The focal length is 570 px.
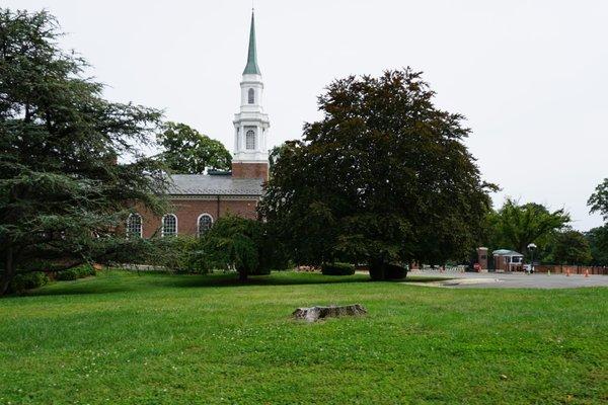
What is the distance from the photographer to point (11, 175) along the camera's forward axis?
22.4m

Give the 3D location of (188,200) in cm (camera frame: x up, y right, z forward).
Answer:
(14, -1030, 5081)

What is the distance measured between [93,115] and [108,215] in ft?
14.7

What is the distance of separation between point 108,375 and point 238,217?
2533 centimetres

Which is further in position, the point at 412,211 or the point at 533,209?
the point at 533,209

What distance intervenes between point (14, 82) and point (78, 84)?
232cm

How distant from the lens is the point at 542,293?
16.0 metres

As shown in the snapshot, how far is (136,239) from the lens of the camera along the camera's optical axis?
24.0 meters

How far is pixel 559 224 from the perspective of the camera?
5909 centimetres

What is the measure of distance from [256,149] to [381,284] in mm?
34302

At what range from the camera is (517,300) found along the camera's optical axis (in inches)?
540

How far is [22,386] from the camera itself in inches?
265

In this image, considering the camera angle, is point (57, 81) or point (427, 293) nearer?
point (427, 293)

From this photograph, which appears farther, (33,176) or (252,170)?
(252,170)

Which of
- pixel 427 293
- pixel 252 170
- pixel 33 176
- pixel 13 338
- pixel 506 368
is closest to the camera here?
pixel 506 368

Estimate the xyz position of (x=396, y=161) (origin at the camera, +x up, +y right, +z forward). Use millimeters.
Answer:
(1962, 4434, 27125)

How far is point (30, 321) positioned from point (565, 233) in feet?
260

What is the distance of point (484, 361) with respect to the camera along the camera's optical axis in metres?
7.37

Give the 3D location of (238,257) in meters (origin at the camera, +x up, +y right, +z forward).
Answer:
(-2.84, -3.36, 29.14)

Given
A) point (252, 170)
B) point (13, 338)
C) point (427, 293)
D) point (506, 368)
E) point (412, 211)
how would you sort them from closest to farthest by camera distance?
point (506, 368)
point (13, 338)
point (427, 293)
point (412, 211)
point (252, 170)

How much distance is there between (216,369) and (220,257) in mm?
22428

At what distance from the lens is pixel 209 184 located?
52.0m

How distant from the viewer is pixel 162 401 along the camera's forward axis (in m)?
6.25
